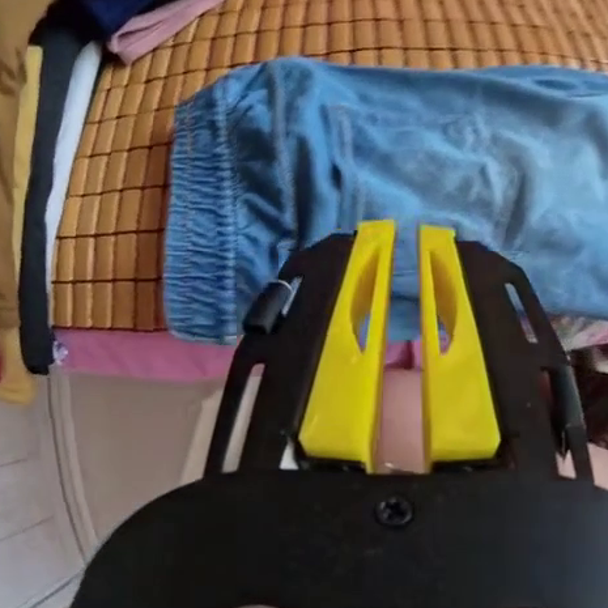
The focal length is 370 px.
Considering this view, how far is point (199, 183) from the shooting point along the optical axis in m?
0.307

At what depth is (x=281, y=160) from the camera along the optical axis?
283 millimetres

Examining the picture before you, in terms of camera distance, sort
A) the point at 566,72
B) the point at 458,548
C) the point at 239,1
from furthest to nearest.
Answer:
the point at 239,1, the point at 566,72, the point at 458,548

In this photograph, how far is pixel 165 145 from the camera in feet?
1.168

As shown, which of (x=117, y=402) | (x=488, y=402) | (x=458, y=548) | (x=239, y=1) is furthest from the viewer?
(x=117, y=402)

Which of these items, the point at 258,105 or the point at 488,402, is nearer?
the point at 488,402

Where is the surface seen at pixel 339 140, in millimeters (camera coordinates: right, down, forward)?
(26, -136, 288)

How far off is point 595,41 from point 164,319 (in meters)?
0.598

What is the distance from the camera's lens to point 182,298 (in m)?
0.301

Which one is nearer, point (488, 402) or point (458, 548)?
point (458, 548)

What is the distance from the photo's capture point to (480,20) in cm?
30.7

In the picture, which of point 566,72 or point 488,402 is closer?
point 488,402

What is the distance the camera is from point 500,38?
0.300 m

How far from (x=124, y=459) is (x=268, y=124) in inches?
41.14

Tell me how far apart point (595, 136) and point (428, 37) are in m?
0.217

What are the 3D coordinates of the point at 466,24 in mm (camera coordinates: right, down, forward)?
(173, -321, 311)

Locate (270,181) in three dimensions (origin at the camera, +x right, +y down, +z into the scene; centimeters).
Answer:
(-3.0, -9.6, 28.7)

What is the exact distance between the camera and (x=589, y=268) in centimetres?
25.2

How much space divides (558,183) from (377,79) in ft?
0.650

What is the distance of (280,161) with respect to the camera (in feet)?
0.927

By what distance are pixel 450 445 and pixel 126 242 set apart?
0.365 m

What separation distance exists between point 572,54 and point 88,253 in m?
0.596

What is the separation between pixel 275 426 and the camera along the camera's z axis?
0.073 meters
